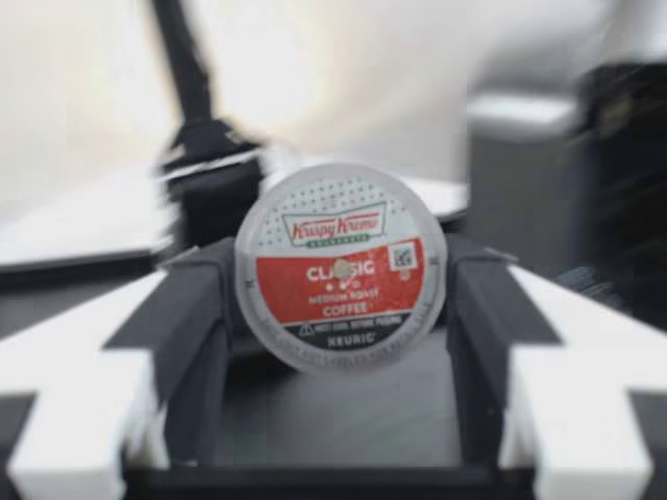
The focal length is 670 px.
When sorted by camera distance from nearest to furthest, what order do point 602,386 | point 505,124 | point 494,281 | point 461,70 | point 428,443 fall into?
point 602,386, point 494,281, point 505,124, point 428,443, point 461,70

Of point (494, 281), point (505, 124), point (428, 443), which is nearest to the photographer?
point (494, 281)

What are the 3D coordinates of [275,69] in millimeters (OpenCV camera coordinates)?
(-69, -239, 832)

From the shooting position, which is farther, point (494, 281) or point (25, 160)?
point (25, 160)

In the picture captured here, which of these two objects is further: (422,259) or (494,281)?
(422,259)

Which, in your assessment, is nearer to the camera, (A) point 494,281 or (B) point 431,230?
(A) point 494,281

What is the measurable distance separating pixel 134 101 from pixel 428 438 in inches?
22.37

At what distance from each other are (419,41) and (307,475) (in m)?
0.783

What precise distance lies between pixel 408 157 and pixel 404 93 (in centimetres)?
8.6

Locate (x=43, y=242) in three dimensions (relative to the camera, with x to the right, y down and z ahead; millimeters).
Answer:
(-342, -21, 790)

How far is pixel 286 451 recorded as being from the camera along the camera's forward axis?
1.689ft

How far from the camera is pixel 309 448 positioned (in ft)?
1.693

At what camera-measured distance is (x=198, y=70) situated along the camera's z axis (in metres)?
0.517

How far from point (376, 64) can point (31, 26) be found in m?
0.398

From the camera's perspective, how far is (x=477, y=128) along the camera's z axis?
0.339 m

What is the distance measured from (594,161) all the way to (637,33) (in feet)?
0.162

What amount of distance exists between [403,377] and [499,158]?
11.26 inches

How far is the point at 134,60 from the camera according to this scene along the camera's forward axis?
0.811 meters

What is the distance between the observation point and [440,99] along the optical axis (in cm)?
82.2

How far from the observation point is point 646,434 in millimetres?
58

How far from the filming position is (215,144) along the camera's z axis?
1.715 ft

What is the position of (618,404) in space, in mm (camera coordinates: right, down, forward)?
(27, 13, 62)

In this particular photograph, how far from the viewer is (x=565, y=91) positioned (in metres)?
0.307
